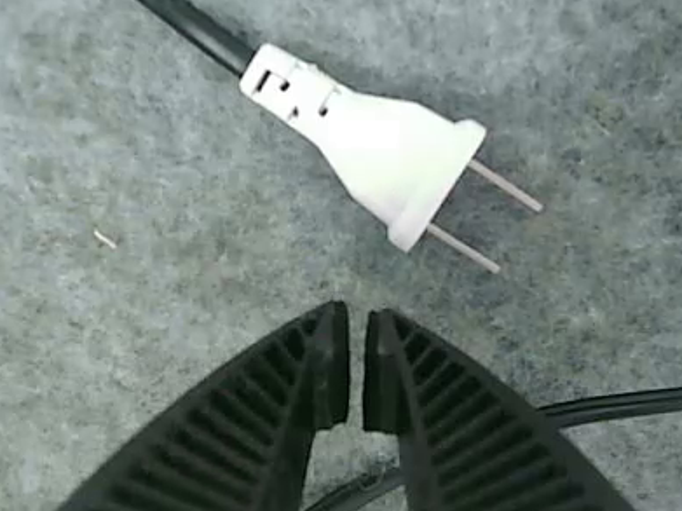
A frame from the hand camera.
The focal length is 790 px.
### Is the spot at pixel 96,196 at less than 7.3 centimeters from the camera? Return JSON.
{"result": false}

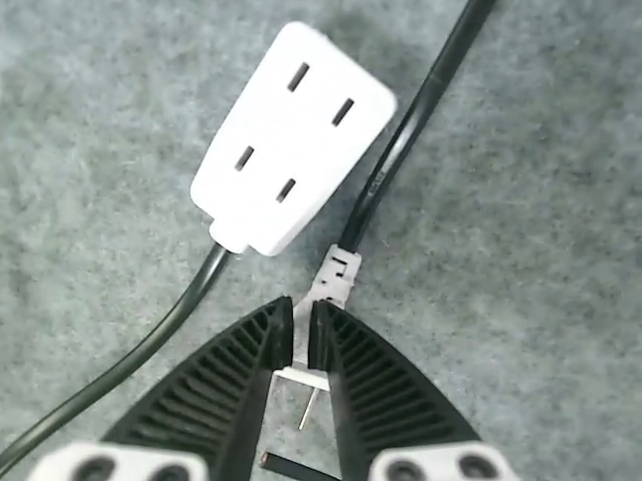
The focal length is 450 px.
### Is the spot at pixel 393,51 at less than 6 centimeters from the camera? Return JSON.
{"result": false}

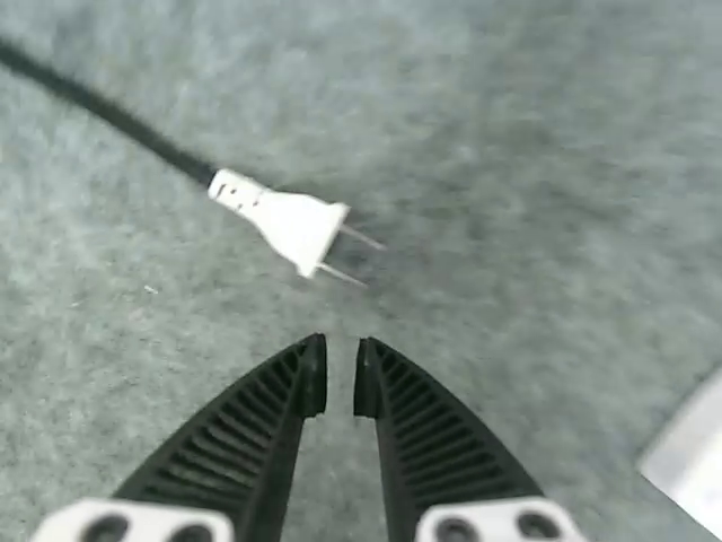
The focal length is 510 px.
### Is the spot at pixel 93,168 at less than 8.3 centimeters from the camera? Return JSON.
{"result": false}

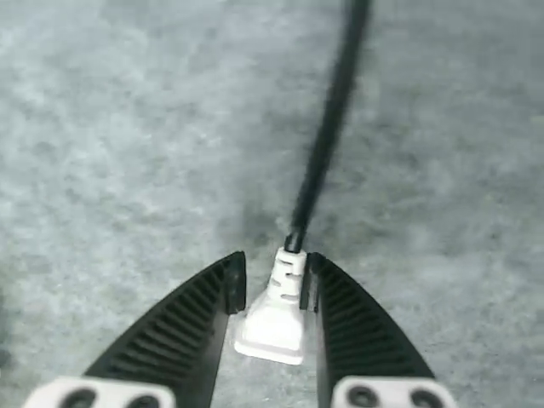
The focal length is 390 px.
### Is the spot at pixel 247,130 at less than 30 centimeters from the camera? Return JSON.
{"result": true}

